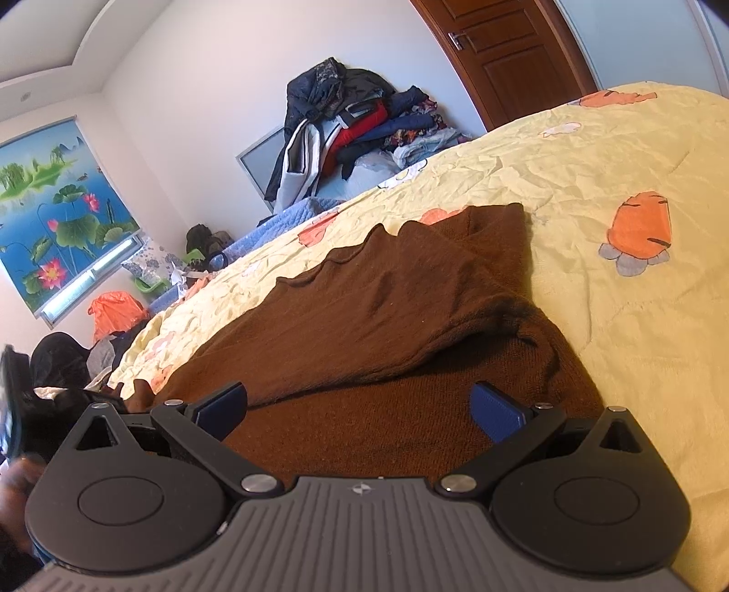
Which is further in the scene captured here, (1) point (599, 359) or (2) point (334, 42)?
(2) point (334, 42)

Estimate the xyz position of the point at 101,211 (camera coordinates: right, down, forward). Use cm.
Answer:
(-206.4, -75.7, 202.7)

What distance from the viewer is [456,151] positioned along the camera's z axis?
0.53m

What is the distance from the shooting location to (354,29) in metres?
1.73

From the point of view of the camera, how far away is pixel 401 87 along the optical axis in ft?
6.35

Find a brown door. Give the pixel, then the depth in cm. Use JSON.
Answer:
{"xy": [510, 50], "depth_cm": 162.0}

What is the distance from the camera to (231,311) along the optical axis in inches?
18.94

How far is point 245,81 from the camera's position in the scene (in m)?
2.04

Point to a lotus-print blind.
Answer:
[50, 214]

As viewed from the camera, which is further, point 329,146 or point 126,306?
point 329,146

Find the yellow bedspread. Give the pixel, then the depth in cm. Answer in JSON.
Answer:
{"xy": [638, 182], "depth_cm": 18.5}

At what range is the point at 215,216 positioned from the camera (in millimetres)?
2772

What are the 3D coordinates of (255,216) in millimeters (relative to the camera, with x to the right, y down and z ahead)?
(-898, -765, 2707)

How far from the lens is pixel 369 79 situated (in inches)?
66.85

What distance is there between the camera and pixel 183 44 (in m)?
1.85

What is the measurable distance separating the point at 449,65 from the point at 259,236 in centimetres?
181.8

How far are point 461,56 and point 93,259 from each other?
2.95 meters

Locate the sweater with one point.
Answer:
(387,319)

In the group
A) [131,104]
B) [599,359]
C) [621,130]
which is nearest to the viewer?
[599,359]

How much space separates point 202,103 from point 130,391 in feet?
8.55

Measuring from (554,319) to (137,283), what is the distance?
8.852 feet
